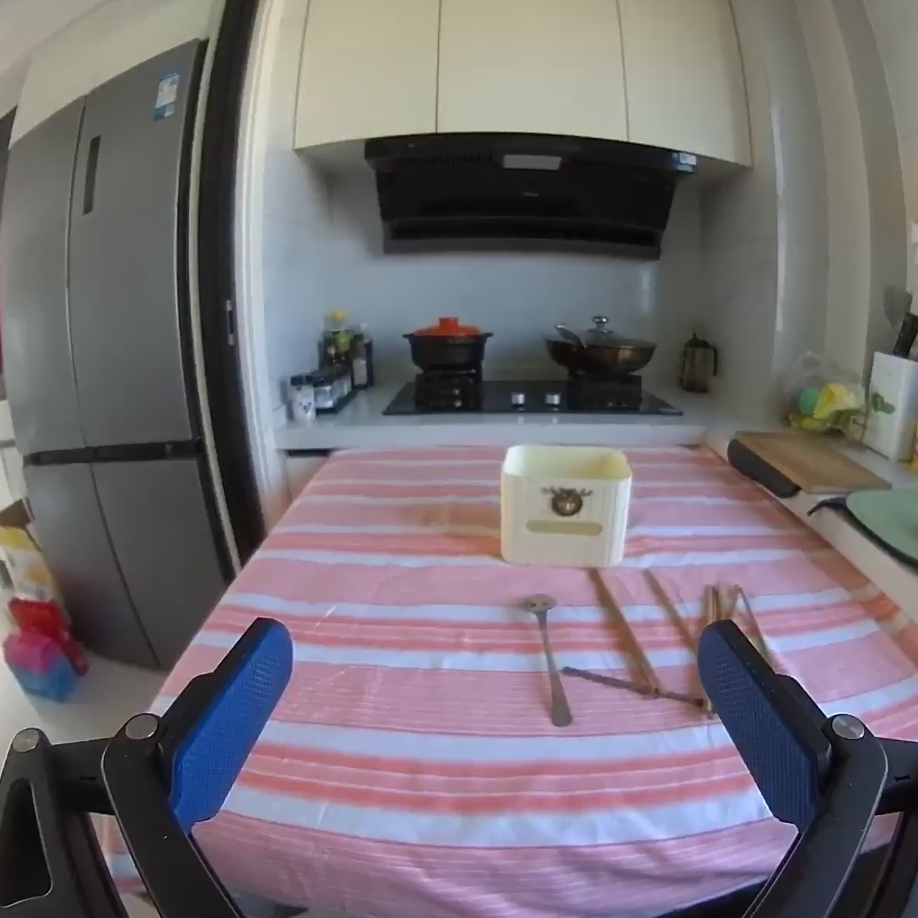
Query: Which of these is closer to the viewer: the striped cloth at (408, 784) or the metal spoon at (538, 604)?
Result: The striped cloth is closest.
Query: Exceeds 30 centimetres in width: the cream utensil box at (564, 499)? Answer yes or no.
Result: no
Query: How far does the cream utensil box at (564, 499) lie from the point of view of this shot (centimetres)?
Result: The camera is 57.2 centimetres from the cream utensil box at (564, 499).
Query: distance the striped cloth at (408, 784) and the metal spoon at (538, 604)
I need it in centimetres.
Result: About 26.8 centimetres, straight-line.
